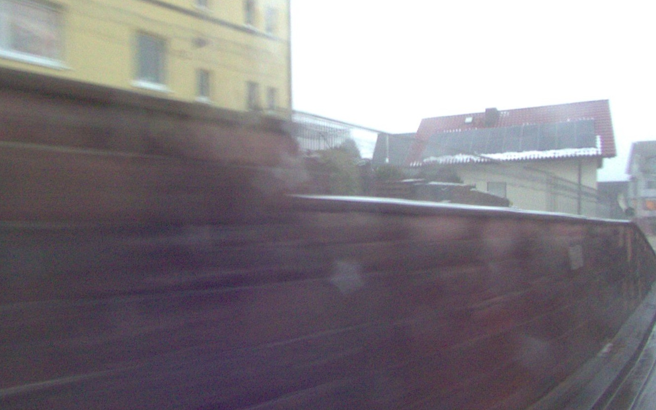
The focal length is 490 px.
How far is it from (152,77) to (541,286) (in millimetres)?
3624

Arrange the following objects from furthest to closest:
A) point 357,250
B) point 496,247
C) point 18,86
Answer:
1. point 496,247
2. point 357,250
3. point 18,86

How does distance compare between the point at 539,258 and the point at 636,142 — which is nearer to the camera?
the point at 539,258

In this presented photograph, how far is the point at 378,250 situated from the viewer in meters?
2.65

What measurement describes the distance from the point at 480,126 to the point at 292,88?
122 feet

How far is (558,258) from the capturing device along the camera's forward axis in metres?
4.63

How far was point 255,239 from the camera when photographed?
2037 millimetres

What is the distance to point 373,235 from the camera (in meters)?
2.62

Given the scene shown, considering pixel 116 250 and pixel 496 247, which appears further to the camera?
pixel 496 247

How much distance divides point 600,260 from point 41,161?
6426 millimetres

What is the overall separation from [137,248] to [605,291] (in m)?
6.14

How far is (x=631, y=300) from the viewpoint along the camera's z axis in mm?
8043

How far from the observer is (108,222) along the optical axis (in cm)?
162

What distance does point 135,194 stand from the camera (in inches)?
67.7

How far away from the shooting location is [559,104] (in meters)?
36.9

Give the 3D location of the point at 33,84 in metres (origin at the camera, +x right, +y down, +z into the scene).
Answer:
(-0.92, -0.36, 1.47)

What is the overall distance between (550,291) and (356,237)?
277 cm

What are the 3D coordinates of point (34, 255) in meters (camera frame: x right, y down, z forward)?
(-0.91, 0.15, 1.44)

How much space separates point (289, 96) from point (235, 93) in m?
0.53

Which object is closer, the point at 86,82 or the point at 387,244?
the point at 86,82

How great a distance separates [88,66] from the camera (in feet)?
6.05

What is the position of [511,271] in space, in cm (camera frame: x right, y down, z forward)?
(138, 49, 385)

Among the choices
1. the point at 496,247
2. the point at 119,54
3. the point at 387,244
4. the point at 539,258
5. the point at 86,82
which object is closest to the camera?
the point at 86,82
